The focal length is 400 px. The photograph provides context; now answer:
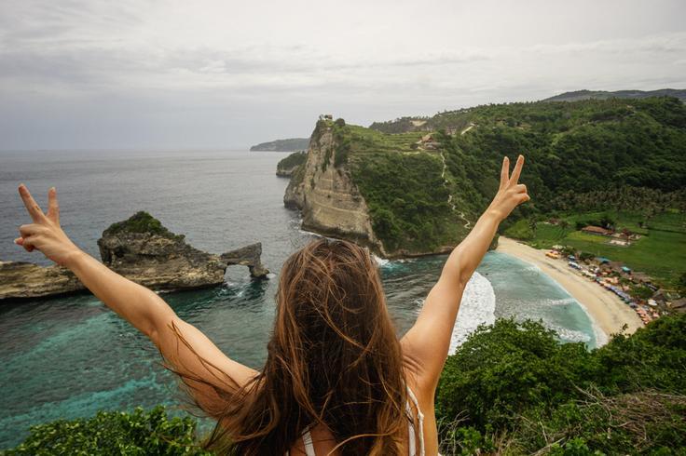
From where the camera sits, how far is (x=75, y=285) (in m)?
31.7

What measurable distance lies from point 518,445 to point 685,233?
5224 cm

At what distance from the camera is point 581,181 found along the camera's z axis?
6431cm

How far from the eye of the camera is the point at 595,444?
7.55 metres

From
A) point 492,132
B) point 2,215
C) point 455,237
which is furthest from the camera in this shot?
point 492,132

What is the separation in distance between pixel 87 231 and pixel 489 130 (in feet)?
207

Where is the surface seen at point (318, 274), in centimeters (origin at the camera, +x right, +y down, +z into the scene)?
(-10, 19, 164)

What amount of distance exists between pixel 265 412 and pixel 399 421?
53cm

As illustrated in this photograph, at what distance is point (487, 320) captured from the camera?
28.2 meters

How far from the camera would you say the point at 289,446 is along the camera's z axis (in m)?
1.51

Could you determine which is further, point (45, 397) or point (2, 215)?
point (2, 215)

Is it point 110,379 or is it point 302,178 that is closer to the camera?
point 110,379

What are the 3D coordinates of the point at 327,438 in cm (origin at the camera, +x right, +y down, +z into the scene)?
(-6, 80, 152)

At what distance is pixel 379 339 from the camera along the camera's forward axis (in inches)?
64.2

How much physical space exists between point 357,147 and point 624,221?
35.9 meters

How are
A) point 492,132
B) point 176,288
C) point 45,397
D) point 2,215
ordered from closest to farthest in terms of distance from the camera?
1. point 45,397
2. point 176,288
3. point 2,215
4. point 492,132

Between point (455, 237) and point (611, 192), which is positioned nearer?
point (455, 237)

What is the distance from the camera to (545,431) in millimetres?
8773

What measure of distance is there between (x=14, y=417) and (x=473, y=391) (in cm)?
1978

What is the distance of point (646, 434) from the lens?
768 cm

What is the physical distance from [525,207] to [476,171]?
878cm

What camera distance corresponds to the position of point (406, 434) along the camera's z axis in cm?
165

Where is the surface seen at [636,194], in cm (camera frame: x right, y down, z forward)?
(4326, -488, 5894)
